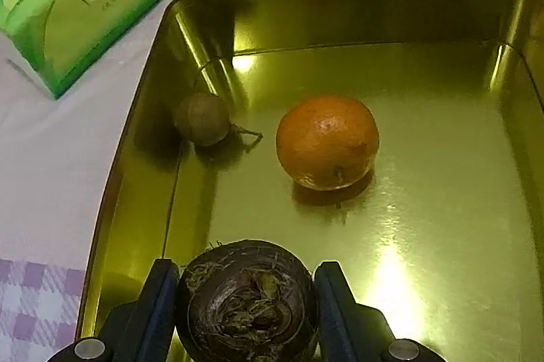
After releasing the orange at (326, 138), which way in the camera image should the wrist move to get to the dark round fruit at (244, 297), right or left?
left
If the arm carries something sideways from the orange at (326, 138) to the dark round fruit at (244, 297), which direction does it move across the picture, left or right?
left
